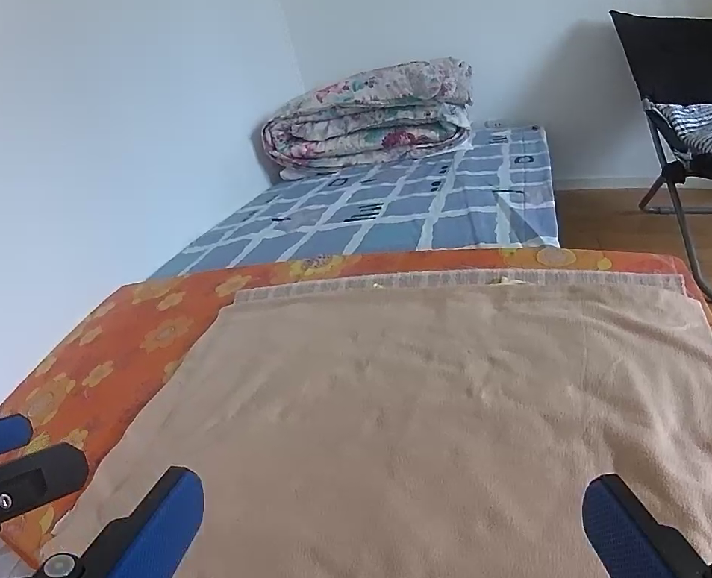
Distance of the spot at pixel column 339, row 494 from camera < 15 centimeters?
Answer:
no
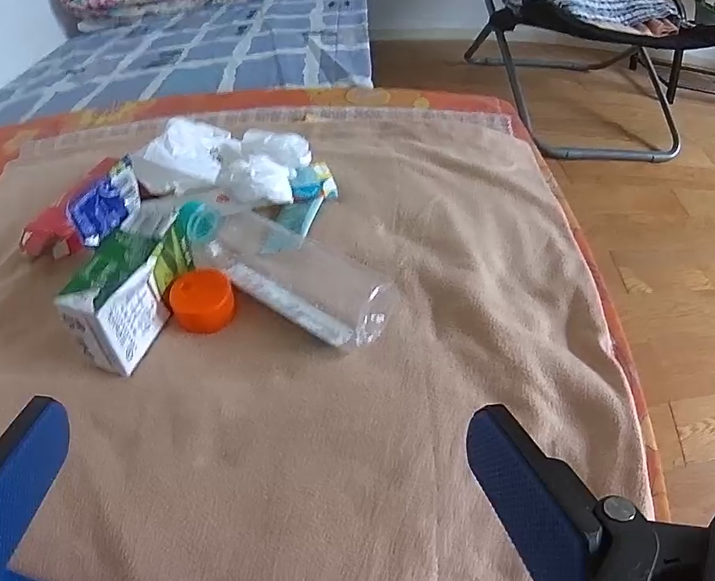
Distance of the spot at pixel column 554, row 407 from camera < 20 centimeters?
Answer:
no
